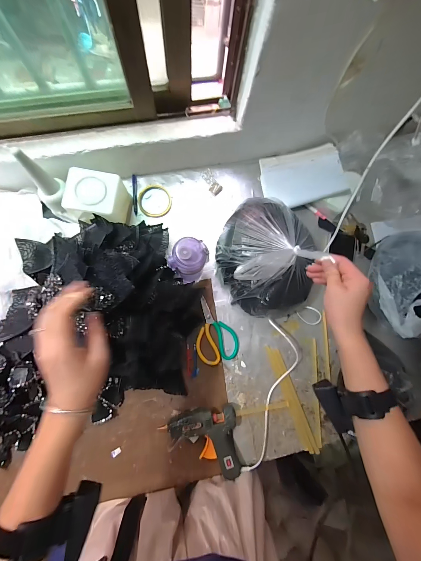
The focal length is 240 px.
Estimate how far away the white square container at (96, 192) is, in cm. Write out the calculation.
Opposite edges: (61, 198), (132, 198)
Real size across the line of sight: about 17.2 cm
Size in the image = 132 - 61 = 71 px
Depth = focal length * real size / size in the image = 240 * 17.2 / 71 = 58.1 cm
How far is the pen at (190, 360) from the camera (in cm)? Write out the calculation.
Opposite edges: (190, 343), (190, 377)
Real size across the line of sight: about 8.6 cm
Size in the image = 377 - 343 = 34 px
Depth = focal length * real size / size in the image = 240 * 8.6 / 34 = 60.7 cm
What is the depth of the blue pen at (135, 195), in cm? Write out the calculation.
Opposite edges: (134, 174), (135, 215)
Real size across the line of sight: about 11.2 cm
Size in the image = sqrt((135 - 134)^2 + (215 - 174)^2) = 41 px
Depth = focal length * real size / size in the image = 240 * 11.2 / 41 = 65.6 cm
